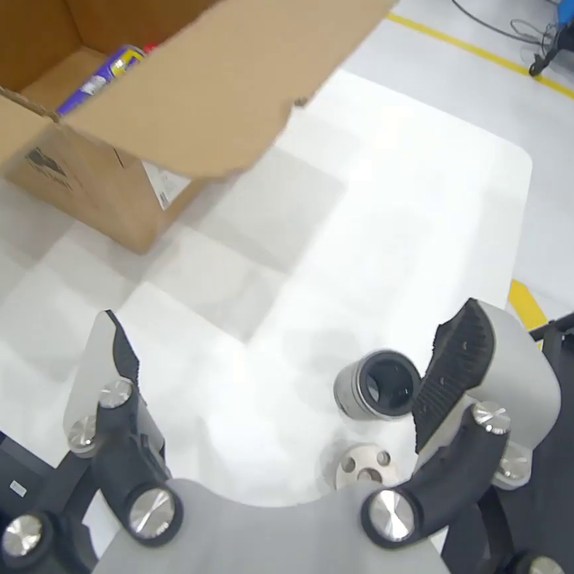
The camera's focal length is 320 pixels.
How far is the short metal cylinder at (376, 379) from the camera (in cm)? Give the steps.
True span ≈ 4.9 cm
Opposite edges: (376, 351), (377, 418)
Span in pixels = √((377 − 376)² + (418 − 351)²) = 67 px
Distance from the camera = focal length × true span ÷ span in pixels = 320 × 4.9 ÷ 67 = 23.4 cm
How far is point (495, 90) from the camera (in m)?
1.620
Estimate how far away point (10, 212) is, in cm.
32.7
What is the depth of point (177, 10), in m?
0.320
